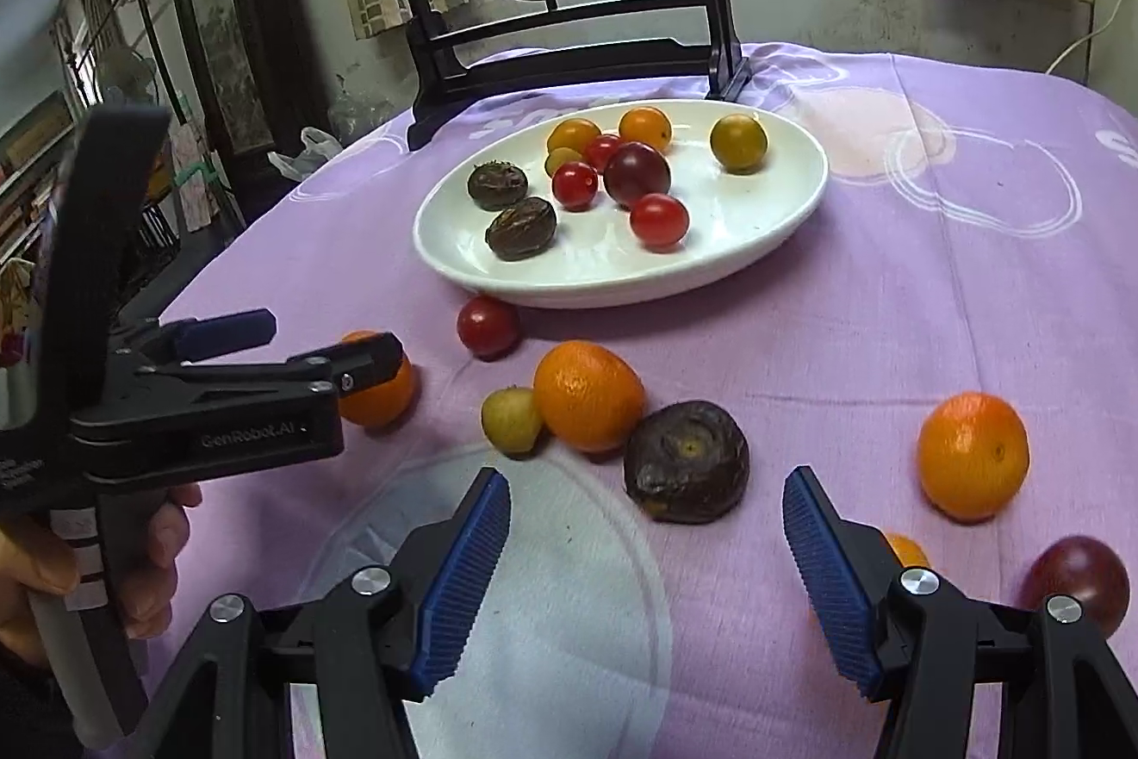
toward the green fruit near x=513, y=425, the camera-relative depth direction for the dark brown fruit near x=494, y=183: closer
Along the camera's depth axis, the white oval plate near x=594, y=262 relative to the wrinkled dark fruit near x=686, y=463 is farther.
For the green fruit near x=513, y=425 to get to the wrinkled dark fruit near x=686, y=463, it must be dragged across the image to the right.
Which way the wrinkled dark fruit near x=686, y=463 moves to reach the dark brown fruit near x=494, y=183, left or right in the image: left.
In image terms, the vertical direction the dark brown fruit near x=494, y=183 must move to reach the wrinkled dark fruit near x=686, y=463 is down.
The vertical direction in the picture that takes the white oval plate near x=594, y=262 to the green fruit near x=513, y=425 is down.
